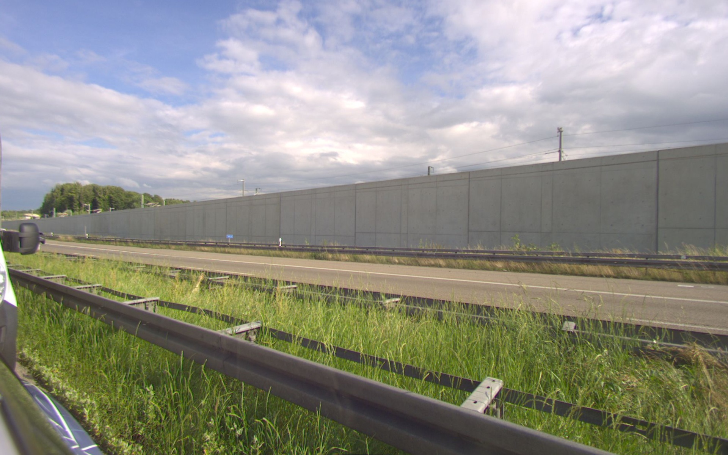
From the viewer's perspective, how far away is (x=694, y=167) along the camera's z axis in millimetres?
18173

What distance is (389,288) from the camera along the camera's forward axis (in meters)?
11.3

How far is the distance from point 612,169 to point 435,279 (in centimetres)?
1372

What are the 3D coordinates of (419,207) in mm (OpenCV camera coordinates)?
(4498, -1341, 27806)

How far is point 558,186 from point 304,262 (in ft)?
51.3

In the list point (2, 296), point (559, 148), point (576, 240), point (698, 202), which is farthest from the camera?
point (559, 148)

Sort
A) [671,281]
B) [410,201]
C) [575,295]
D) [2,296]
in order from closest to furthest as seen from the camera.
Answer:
[2,296], [575,295], [671,281], [410,201]

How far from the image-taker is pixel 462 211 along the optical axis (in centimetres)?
2568

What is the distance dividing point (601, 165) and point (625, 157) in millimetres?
1092

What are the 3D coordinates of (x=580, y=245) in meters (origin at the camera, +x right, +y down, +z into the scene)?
(12.40, 1.08, 21.15)

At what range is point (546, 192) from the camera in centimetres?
2235

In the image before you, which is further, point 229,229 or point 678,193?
point 229,229

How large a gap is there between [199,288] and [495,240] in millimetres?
20783

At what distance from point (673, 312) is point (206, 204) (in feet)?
156

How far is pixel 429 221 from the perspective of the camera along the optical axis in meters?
27.3

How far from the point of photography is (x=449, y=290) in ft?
35.8

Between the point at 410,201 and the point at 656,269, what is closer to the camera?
the point at 656,269

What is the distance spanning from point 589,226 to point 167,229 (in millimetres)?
52184

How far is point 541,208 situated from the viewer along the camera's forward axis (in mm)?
22539

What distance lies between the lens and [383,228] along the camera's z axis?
2994 centimetres

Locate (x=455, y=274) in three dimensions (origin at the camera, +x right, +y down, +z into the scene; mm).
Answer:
(4042, 1949, 15731)

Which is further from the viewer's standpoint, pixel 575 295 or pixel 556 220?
pixel 556 220

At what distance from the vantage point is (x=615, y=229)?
20149 millimetres
